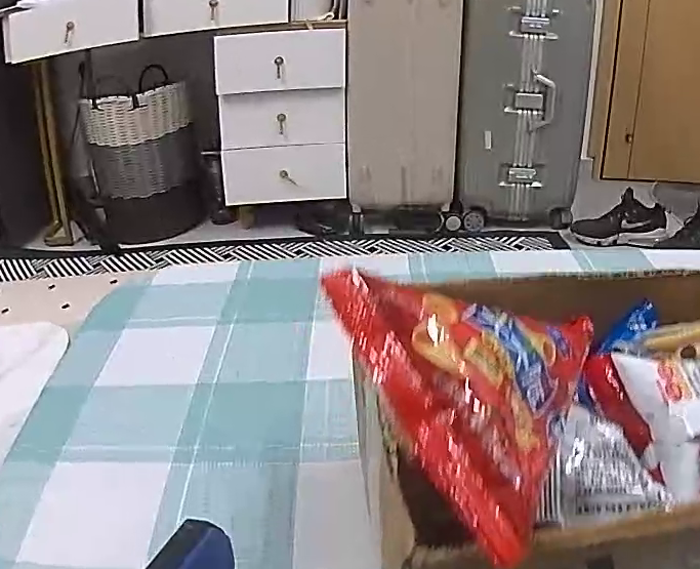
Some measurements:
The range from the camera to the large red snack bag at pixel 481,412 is 0.2 m.
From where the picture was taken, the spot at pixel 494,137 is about 2.1 m away.
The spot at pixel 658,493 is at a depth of 0.2 m.
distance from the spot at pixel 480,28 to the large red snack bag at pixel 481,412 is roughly 2.0 m
